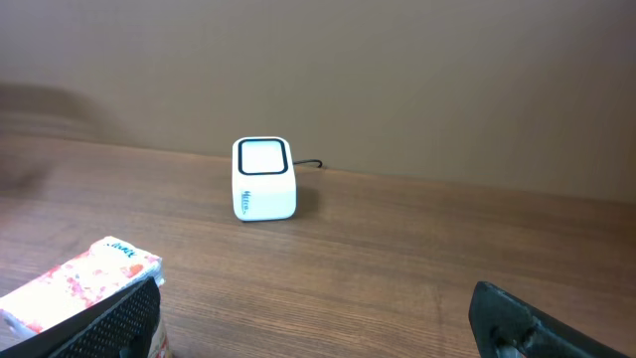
so is the scanner left of the tool tip or what
True or false?
true

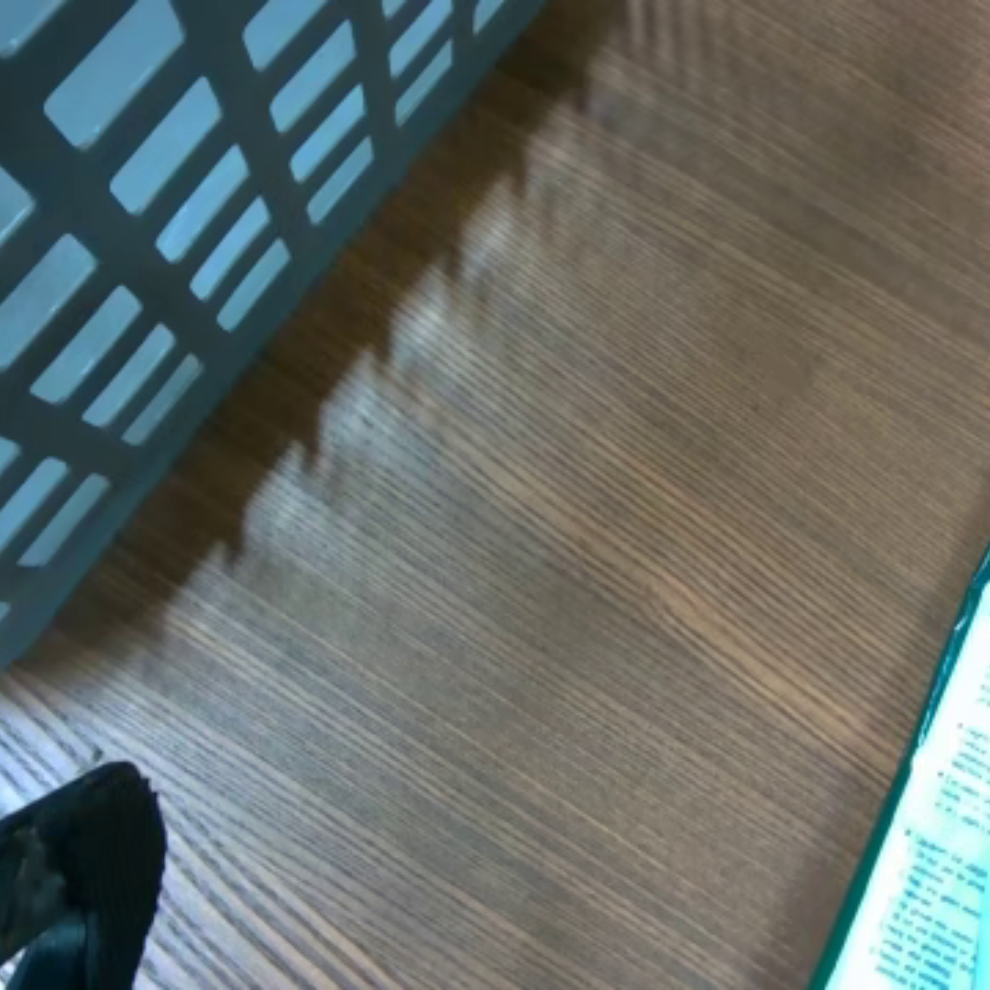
so is the basket at (23,276) left of the tool tip or what
True or false?
true

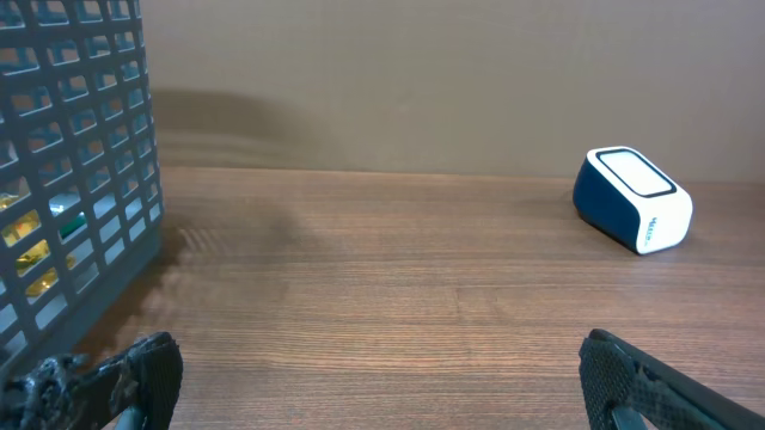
so is the scanner left of the tool tip or what
True or false?
false

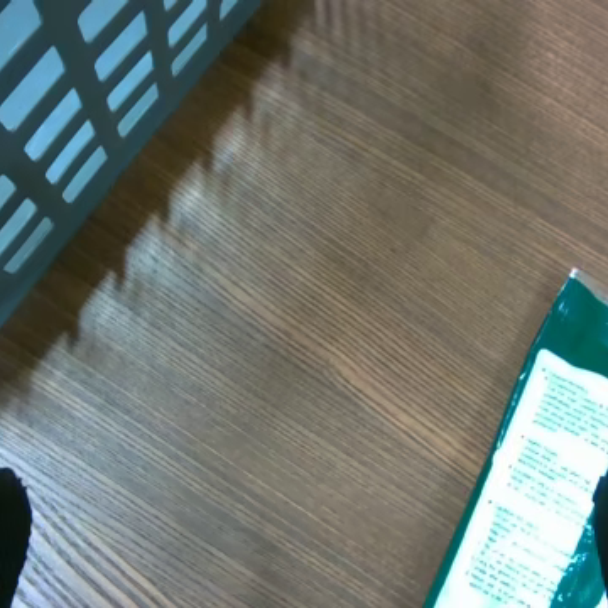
so is the packet at (585,456) left of the tool tip or what
True or false?
false

